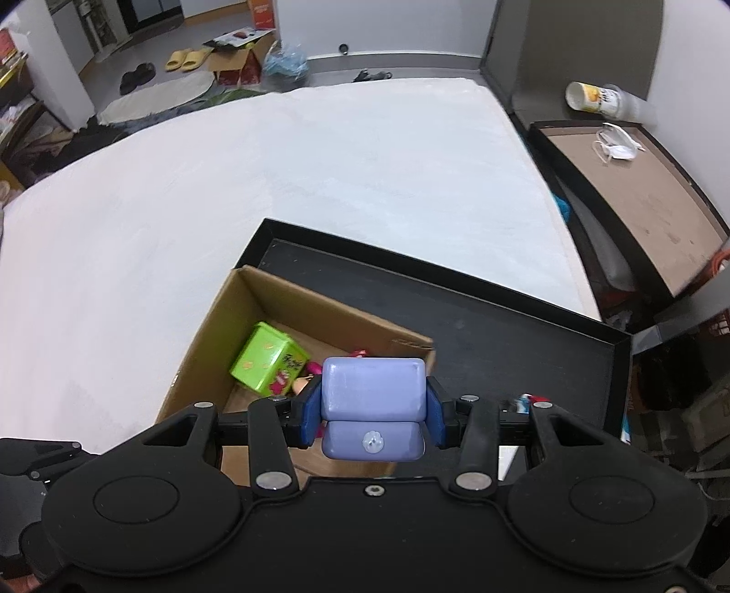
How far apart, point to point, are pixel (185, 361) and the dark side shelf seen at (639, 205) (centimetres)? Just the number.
66.4
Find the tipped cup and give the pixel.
(598, 98)
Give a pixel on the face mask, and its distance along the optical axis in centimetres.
(615, 143), 48.8 cm
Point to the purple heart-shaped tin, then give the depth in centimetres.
not found
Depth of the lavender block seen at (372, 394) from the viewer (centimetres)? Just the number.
11.9
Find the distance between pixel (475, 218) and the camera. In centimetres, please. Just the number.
37.8
